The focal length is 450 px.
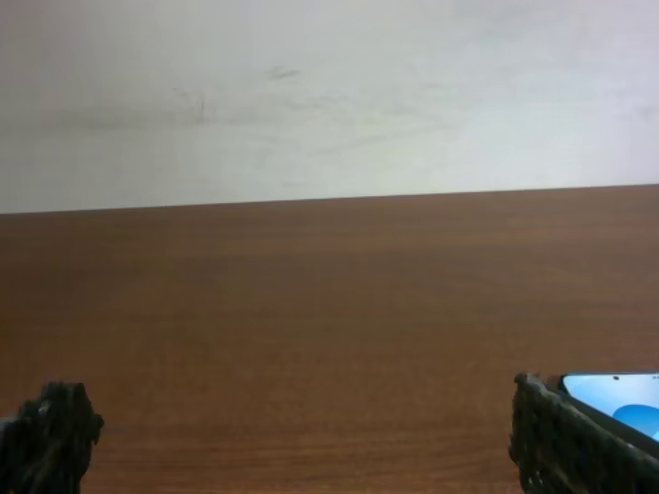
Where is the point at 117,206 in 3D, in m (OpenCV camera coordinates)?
(-0.306, -0.058, 0.625)

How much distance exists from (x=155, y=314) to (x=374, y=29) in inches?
15.73

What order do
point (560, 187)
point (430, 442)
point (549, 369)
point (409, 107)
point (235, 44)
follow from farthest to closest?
point (560, 187)
point (409, 107)
point (235, 44)
point (549, 369)
point (430, 442)

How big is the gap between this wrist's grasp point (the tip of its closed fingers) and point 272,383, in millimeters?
246

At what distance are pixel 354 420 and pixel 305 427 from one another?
33 millimetres

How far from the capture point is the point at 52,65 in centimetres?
53.1

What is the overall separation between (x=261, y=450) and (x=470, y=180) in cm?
46.3

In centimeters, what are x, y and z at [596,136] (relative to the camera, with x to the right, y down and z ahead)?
(34.2, -14.2, 58.7)

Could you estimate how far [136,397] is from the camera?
0.32 m

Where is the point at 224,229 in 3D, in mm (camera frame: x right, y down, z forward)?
(-133, -22, 555)

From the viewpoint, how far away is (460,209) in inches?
22.78

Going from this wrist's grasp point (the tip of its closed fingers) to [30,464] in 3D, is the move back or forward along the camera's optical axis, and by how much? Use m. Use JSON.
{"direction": "back", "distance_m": 0.023}

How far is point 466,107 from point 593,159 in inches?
7.48

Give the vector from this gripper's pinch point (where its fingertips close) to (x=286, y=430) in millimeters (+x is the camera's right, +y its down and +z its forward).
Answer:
(-23, 87, 198)

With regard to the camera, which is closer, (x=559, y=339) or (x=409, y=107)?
(x=559, y=339)

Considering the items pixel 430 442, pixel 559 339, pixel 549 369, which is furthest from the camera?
pixel 559 339

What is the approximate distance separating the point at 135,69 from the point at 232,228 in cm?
23.0

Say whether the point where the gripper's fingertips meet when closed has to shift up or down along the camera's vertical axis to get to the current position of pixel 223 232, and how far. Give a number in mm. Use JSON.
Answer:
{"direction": "up", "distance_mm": 52}

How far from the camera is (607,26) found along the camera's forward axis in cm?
52.5

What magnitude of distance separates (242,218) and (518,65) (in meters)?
0.39

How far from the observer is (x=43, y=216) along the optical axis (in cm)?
61.6

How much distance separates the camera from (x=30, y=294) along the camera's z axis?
442 millimetres

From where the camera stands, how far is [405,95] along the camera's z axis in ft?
1.83

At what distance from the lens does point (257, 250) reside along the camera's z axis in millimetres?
506

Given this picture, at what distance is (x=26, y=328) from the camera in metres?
0.39

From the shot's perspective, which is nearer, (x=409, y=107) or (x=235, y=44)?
(x=235, y=44)
